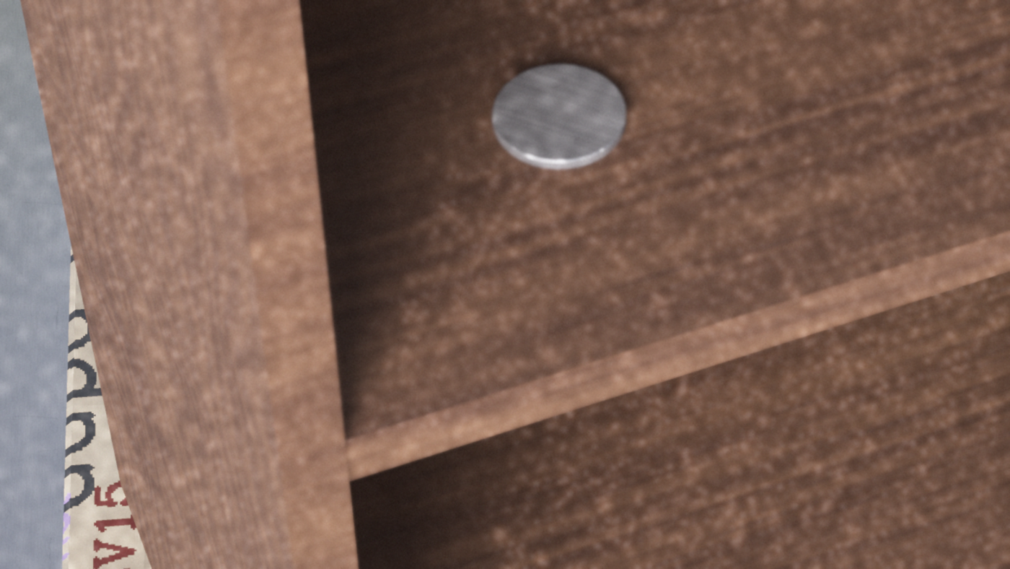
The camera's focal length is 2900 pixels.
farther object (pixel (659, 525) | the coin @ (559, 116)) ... pixel (659, 525)
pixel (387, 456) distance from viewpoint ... 465 millimetres
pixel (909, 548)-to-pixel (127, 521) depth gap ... 186 millimetres
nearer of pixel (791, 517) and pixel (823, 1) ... pixel (823, 1)
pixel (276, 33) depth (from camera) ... 385 millimetres
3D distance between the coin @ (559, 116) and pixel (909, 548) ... 154 millimetres
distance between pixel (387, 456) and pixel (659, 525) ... 155 millimetres
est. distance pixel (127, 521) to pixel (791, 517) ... 244 millimetres
